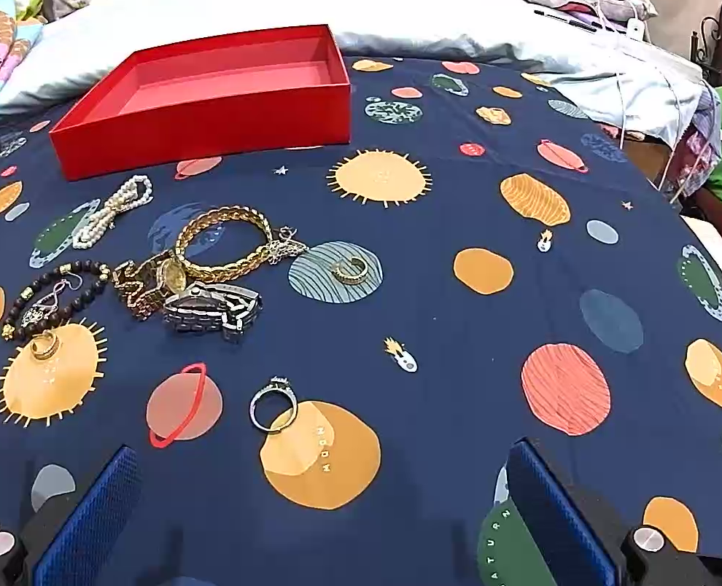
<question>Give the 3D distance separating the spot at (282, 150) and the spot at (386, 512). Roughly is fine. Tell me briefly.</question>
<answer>Approximately 11 inches.</answer>
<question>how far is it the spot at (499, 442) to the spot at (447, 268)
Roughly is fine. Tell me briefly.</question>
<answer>4 inches or so.</answer>
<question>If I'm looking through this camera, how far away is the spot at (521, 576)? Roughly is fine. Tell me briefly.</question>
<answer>Estimated at 5 inches.</answer>
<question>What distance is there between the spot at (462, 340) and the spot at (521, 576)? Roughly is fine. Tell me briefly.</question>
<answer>roughly 4 inches</answer>
